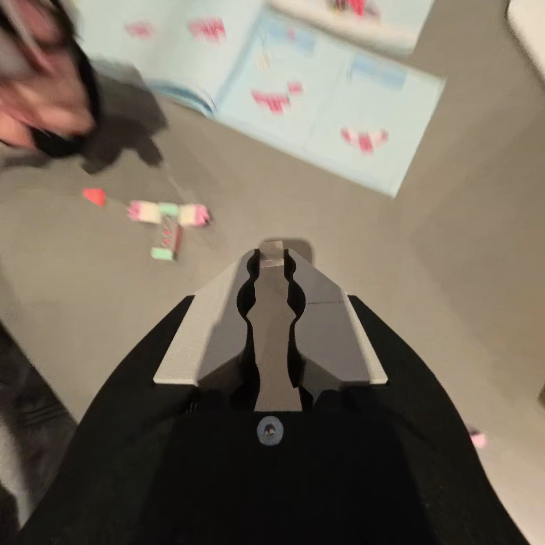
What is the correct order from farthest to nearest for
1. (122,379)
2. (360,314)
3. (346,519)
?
(360,314)
(122,379)
(346,519)

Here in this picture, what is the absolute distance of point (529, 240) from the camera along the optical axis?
0.201 metres

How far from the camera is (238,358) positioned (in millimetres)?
70

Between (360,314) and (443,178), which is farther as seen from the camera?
(443,178)

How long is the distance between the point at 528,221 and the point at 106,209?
38.4cm

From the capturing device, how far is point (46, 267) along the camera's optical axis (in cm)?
21.1

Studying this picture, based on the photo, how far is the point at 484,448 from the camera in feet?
0.603

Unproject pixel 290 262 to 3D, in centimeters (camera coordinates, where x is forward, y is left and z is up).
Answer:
(12.1, -0.9, 0.5)

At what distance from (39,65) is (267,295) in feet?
0.729

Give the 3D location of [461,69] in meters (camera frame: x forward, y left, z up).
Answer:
(0.222, -0.184, 0.197)

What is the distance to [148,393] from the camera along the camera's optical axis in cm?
6.1

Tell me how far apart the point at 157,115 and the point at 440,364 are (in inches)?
13.64

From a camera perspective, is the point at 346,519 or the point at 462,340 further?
the point at 462,340

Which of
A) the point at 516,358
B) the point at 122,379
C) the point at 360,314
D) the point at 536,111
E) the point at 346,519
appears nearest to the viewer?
the point at 346,519

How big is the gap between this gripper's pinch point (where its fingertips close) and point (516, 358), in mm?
224

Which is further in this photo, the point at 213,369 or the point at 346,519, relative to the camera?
the point at 213,369

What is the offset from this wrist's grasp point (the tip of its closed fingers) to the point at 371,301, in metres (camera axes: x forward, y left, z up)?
(0.046, -0.086, -0.039)

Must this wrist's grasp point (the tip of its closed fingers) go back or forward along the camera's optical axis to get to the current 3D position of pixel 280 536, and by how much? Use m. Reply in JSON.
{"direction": "back", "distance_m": 0.116}

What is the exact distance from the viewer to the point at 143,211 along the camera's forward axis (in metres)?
0.203

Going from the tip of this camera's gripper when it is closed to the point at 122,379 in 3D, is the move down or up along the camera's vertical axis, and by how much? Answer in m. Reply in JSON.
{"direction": "down", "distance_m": 0.044}

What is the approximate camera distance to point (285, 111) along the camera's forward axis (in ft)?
0.727

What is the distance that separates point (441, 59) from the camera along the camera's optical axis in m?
0.224

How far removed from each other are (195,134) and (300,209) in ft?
0.418

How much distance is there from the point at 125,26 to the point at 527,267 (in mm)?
453

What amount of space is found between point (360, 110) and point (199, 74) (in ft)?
0.492

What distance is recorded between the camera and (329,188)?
0.697 ft

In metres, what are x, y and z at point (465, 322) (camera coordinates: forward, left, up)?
(0.195, -0.164, -0.042)
